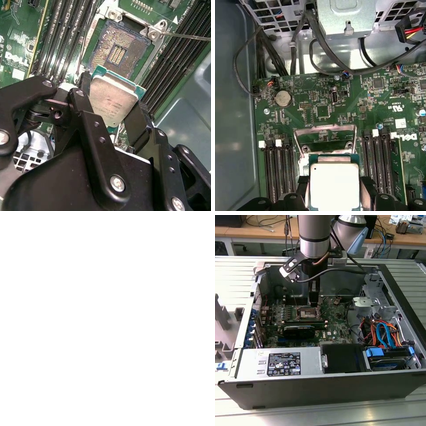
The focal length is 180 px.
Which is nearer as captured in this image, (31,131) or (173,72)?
(173,72)

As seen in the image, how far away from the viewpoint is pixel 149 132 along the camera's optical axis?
0.407 feet

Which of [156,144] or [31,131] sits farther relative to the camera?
[31,131]

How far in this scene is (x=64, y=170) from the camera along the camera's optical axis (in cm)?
6.6

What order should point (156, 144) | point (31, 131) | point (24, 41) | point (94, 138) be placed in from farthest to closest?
point (31, 131) > point (24, 41) > point (156, 144) > point (94, 138)

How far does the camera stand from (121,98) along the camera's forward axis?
0.150 m

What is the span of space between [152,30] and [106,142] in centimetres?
14.5

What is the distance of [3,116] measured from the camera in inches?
2.75

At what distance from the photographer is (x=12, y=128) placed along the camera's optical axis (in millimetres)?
67

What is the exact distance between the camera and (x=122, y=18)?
0.584 ft

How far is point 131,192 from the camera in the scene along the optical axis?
0.209ft

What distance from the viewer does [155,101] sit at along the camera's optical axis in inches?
8.96

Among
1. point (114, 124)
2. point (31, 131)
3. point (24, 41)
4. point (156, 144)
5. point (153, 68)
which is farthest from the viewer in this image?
point (31, 131)

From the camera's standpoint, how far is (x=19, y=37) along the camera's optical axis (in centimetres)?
18.5

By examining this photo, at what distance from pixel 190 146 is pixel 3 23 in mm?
224

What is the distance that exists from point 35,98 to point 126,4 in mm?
135

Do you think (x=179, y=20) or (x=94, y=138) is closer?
(x=94, y=138)

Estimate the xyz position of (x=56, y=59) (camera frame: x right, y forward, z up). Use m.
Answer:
(-0.054, 0.195, 0.050)

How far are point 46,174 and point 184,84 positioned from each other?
0.665 feet

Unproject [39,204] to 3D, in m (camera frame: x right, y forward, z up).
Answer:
(-0.019, 0.051, -0.029)

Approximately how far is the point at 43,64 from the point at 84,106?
119 mm

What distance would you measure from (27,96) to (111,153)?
0.163 feet

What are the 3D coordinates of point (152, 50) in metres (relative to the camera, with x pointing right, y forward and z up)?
(0.051, 0.196, 0.060)
